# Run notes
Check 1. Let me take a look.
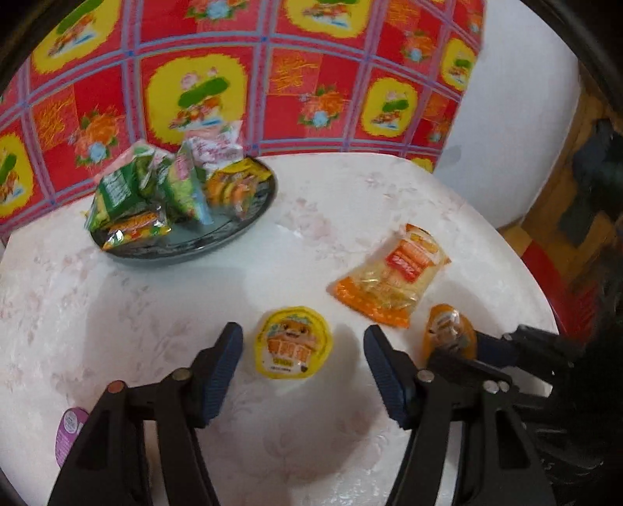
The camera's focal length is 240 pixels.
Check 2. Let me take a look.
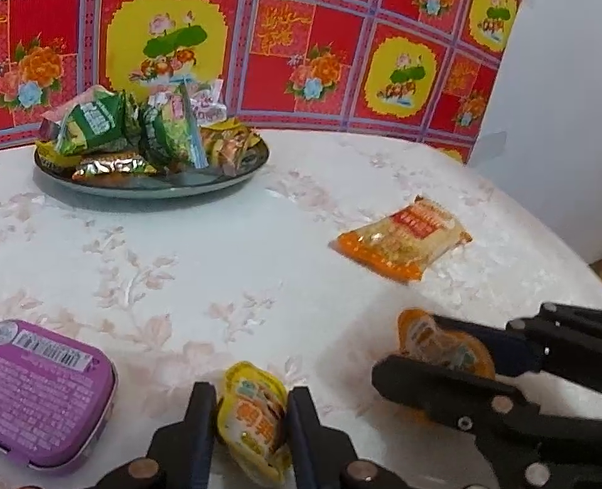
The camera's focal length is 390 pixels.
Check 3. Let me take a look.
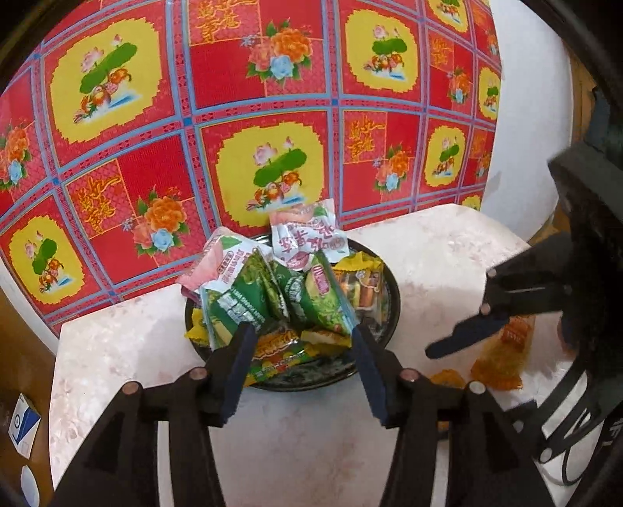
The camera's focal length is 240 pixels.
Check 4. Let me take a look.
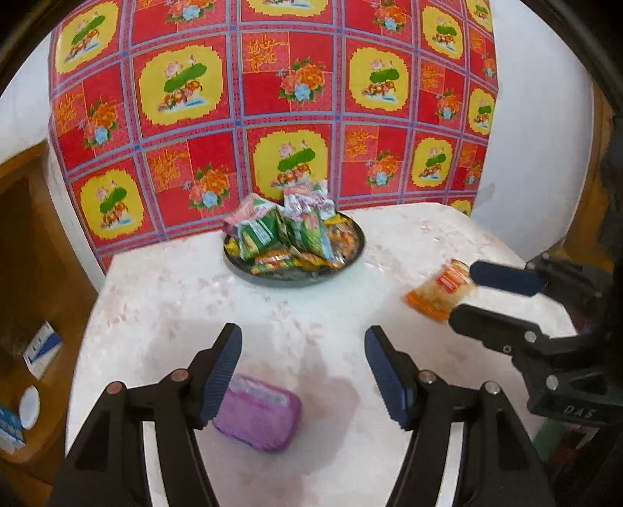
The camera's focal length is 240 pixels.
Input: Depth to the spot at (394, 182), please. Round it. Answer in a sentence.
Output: The camera's distance to the spot at (394, 182) comes out to 40 cm.
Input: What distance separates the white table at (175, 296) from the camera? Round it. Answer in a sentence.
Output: In camera coordinates, the white table at (175, 296) has a depth of 24 cm.
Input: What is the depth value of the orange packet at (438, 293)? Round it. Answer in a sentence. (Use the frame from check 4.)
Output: The orange packet at (438, 293) has a depth from the camera of 21 cm.
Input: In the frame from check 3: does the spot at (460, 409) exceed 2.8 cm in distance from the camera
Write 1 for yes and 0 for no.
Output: 1
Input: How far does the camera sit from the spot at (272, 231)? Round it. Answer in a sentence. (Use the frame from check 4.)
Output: The estimated depth of the spot at (272, 231) from the camera is 24 cm.
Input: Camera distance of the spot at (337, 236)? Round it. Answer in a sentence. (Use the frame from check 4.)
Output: The spot at (337, 236) has a depth from the camera of 27 cm.
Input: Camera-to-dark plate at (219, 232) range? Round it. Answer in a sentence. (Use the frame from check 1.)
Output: Along the camera's viewing axis, the dark plate at (219, 232) is 15 cm out.
